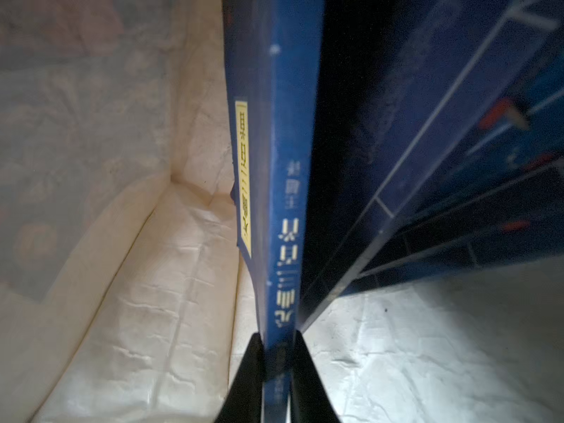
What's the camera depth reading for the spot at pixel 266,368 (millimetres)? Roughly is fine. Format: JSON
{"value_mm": 77}
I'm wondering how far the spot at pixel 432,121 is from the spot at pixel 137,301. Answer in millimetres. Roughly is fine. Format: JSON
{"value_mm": 227}
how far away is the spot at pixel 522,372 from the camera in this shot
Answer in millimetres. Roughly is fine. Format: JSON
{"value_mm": 104}
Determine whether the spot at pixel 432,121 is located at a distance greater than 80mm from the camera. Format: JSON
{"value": false}
